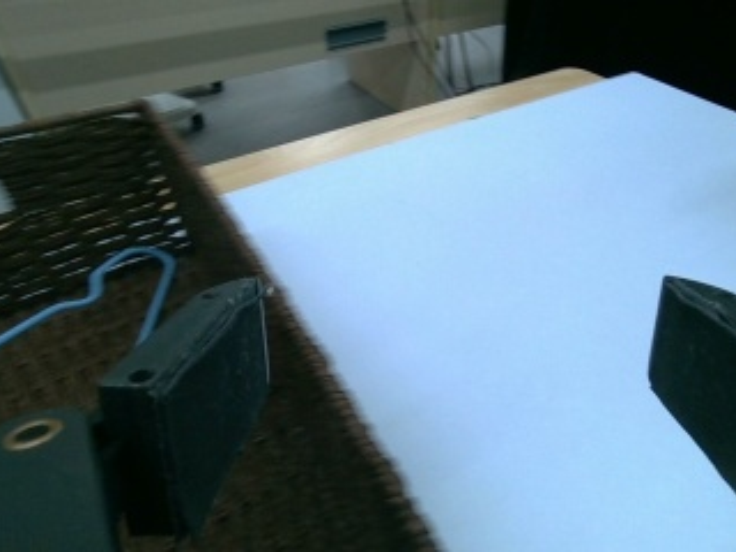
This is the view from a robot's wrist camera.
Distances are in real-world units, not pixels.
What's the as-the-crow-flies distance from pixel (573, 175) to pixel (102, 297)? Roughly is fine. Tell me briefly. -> Straight-line distance, pixel (573, 175) to pixel (102, 297): 16 inches.
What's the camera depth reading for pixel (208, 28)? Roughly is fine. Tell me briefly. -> The photo places pixel (208, 28) at a depth of 53 inches.
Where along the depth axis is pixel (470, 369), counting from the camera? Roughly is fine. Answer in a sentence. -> From where the picture was taken, pixel (470, 369) is about 12 inches away.
